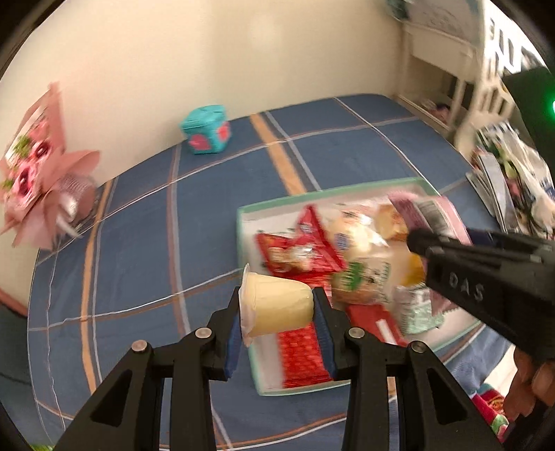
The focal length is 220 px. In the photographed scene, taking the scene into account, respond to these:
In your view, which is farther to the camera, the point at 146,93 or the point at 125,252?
the point at 146,93

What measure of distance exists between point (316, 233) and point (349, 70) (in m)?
0.540

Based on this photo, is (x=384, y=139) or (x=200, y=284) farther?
(x=384, y=139)

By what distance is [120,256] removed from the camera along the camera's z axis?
0.306m

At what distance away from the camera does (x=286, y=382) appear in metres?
0.174

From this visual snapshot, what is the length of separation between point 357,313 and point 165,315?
0.242m

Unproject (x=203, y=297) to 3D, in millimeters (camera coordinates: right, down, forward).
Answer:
(-97, 93, 255)

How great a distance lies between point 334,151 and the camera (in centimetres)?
37.3

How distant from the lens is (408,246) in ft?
0.474

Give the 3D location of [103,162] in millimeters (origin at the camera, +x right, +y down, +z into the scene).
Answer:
(-465, -177, 416)

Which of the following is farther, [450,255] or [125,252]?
[125,252]

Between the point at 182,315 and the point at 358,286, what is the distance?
0.714ft

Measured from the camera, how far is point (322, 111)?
1.532 feet

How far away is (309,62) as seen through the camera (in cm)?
42.7

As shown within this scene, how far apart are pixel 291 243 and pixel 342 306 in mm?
87

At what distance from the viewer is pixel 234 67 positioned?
15.45 inches

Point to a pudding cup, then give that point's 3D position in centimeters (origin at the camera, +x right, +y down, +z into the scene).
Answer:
(278, 305), at (0.1, 4.0, 10.1)

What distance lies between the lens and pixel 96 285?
0.917 feet
